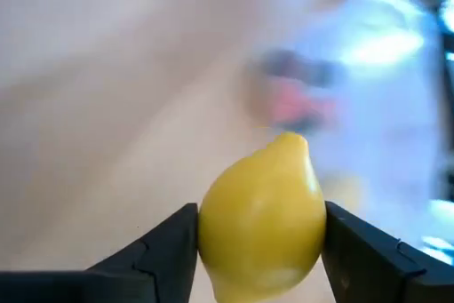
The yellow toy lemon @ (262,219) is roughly 1.7 inches across.
